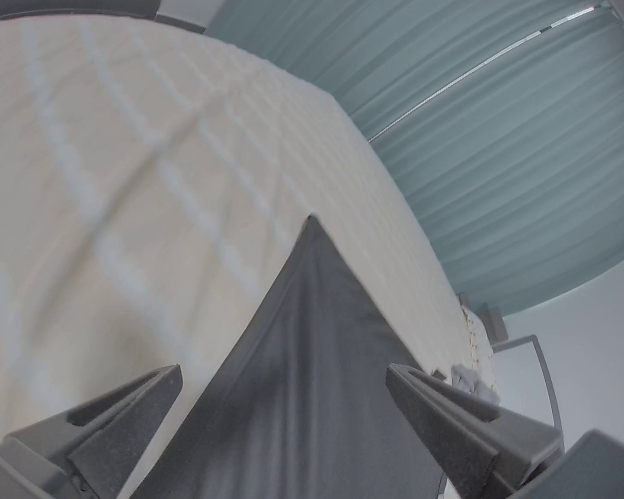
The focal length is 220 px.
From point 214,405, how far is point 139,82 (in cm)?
31.3

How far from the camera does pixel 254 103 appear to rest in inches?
13.18

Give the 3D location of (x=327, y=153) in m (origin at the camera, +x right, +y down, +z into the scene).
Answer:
(0.037, -0.212, 0.480)

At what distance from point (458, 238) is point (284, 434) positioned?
67.07 inches

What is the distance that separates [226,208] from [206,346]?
119 mm

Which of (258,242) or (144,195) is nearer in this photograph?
(144,195)

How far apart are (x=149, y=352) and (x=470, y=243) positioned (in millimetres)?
1820

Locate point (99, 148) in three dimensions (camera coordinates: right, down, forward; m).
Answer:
(-0.155, -0.080, 0.115)

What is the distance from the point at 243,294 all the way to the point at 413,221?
1.040m

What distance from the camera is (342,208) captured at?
39.7cm

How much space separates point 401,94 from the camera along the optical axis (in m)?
1.205

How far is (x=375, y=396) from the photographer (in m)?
0.230

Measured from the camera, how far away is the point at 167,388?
0.071m

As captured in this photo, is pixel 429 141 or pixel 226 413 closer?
pixel 226 413

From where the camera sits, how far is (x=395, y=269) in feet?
1.576

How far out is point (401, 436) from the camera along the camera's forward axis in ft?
0.793

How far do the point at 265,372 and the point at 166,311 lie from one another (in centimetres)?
8.1

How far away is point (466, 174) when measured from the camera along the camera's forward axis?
1.267 m

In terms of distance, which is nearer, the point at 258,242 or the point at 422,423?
the point at 422,423

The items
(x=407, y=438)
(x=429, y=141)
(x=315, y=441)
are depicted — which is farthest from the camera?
(x=429, y=141)

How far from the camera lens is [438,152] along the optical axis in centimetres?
127.2

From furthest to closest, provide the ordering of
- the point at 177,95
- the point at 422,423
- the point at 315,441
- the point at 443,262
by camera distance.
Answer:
the point at 443,262 → the point at 177,95 → the point at 315,441 → the point at 422,423

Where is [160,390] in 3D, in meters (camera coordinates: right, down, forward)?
(-0.057, 0.055, 0.065)
